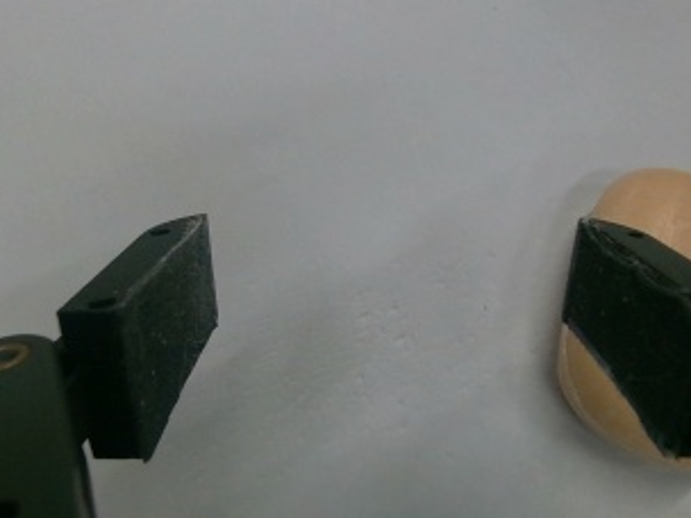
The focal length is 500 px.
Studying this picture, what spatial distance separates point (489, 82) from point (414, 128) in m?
0.040

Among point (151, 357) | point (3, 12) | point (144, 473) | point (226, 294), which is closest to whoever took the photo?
point (151, 357)

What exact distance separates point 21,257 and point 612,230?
15.4 centimetres

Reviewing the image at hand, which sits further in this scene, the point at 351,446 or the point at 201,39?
the point at 201,39

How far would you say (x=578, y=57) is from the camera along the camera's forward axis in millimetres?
202

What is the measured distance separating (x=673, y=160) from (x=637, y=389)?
140mm

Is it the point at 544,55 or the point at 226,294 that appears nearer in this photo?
the point at 226,294

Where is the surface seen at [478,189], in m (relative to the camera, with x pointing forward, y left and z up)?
(0.169, -0.046, 0.024)

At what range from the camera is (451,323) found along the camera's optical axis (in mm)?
148

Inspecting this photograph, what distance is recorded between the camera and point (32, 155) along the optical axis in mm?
158

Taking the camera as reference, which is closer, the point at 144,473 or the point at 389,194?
the point at 144,473

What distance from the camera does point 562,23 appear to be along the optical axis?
210 millimetres

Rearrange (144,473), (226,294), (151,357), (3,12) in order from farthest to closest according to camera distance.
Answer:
(3,12) > (226,294) > (144,473) > (151,357)

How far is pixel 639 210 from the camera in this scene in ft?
0.478

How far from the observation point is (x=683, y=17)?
220 mm

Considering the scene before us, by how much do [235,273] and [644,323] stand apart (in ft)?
0.352

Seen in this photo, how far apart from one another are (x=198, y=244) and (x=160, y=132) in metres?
0.086

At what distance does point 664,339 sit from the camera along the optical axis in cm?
7.6

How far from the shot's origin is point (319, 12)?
0.198 m

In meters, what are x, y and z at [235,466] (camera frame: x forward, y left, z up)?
(0.127, 0.028, -0.053)

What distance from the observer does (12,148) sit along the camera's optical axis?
6.23 inches

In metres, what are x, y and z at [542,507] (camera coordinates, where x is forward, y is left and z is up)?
(0.129, -0.052, -0.066)

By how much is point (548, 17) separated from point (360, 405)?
184 millimetres
